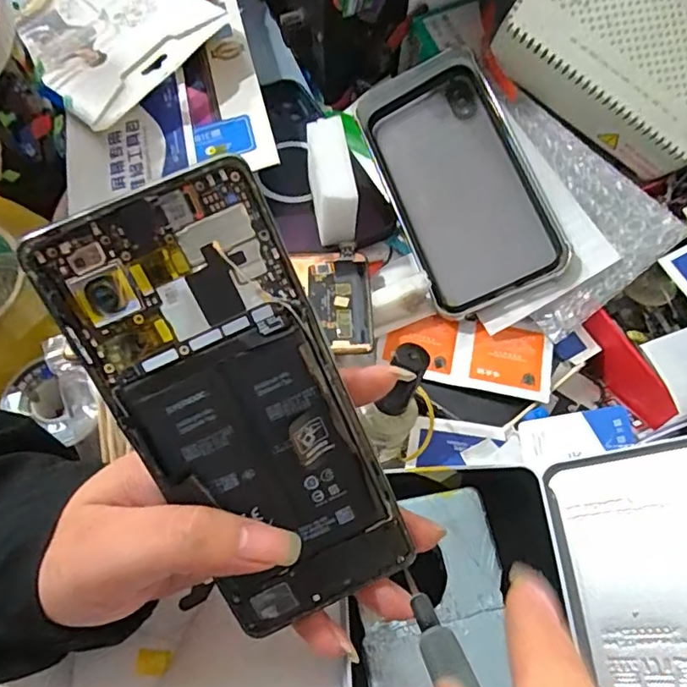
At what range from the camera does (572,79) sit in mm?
337

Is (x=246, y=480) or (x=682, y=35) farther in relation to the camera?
(x=682, y=35)

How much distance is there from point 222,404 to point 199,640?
0.445ft

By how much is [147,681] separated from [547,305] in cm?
27.9

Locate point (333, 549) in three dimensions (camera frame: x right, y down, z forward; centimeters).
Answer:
(-0.4, 7.9, 20.3)

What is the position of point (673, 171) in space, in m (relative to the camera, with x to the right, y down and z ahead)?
(0.206, -0.106, 0.347)

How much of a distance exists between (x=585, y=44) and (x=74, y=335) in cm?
32.3

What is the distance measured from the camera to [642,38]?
0.334m

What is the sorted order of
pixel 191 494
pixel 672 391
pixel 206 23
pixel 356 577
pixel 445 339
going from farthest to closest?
pixel 206 23
pixel 445 339
pixel 672 391
pixel 356 577
pixel 191 494

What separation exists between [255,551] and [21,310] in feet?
0.653

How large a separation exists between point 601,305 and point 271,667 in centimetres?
25.4

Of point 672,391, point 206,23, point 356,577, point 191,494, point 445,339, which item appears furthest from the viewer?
point 206,23

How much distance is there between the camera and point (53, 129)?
0.340 meters

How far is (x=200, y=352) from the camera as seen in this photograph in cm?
18.2

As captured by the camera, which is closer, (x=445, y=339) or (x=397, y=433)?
(x=397, y=433)

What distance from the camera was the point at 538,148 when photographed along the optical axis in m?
0.343

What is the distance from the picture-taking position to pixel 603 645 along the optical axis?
236mm

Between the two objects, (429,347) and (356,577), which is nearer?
(356,577)

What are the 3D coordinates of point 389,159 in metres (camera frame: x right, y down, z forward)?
(0.031, -0.119, 0.368)

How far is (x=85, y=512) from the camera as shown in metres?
0.185

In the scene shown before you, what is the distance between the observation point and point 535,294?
0.314m

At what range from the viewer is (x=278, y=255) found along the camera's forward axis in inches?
7.21

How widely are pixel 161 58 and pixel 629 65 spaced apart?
292 millimetres
